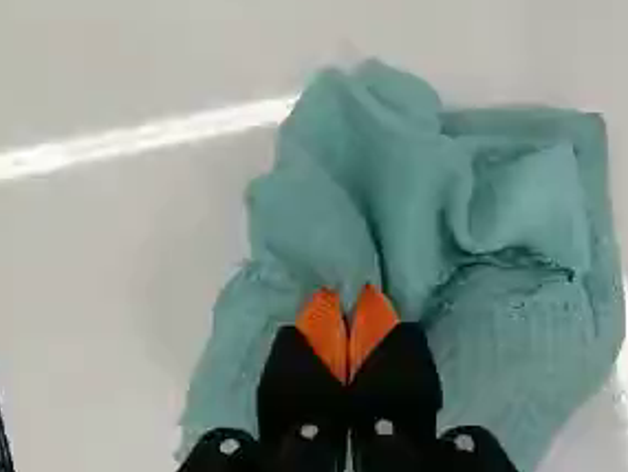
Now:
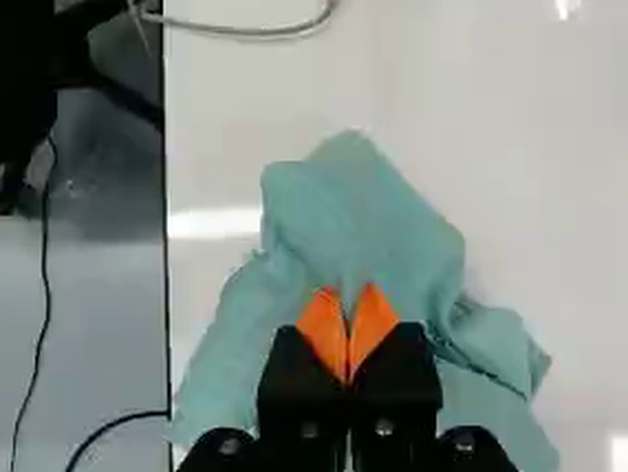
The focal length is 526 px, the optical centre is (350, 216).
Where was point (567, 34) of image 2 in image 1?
out of view
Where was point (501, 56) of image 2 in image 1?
out of view
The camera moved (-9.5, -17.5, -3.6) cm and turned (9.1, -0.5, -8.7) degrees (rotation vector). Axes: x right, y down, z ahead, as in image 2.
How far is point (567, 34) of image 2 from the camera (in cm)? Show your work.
Same point in image 1: out of view, so can't triangulate
Depth: about 33.5 cm
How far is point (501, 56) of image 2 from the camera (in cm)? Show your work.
Same point in image 1: out of view, so can't triangulate
Depth: about 33.2 cm
